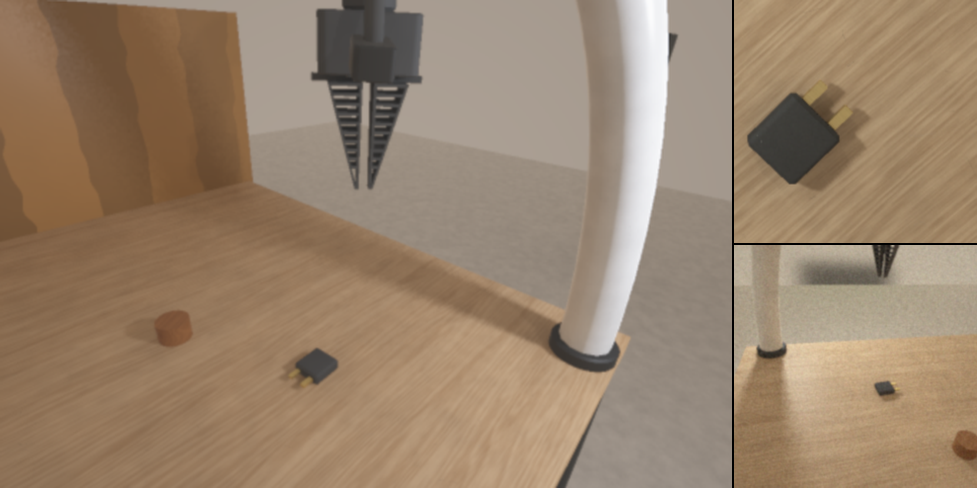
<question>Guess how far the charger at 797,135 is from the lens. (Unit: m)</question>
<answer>roughly 0.364m</answer>
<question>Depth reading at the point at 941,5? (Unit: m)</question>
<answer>roughly 0.382m</answer>
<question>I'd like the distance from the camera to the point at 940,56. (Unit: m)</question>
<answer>roughly 0.389m</answer>
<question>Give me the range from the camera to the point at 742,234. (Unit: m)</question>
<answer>roughly 0.387m</answer>
